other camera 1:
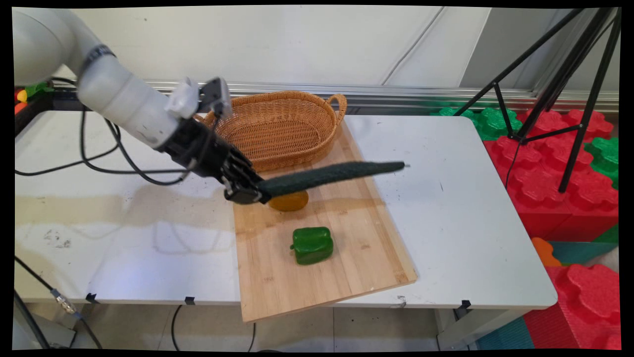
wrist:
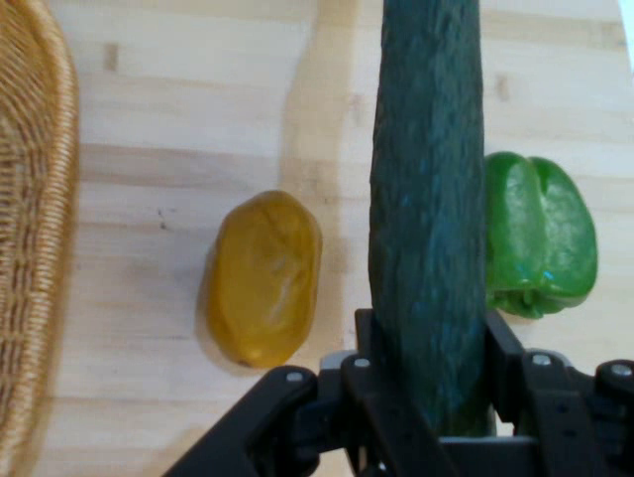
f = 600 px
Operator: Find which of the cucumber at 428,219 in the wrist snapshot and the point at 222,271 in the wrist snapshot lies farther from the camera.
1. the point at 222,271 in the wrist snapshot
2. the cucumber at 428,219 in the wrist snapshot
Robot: 1.
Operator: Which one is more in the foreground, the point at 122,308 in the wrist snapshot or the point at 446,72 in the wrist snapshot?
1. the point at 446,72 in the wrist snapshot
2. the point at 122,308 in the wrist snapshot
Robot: 1.
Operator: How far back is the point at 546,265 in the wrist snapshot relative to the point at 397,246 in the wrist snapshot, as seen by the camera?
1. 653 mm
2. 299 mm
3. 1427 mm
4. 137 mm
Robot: 4.
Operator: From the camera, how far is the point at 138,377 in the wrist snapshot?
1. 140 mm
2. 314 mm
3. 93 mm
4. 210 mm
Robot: 2.
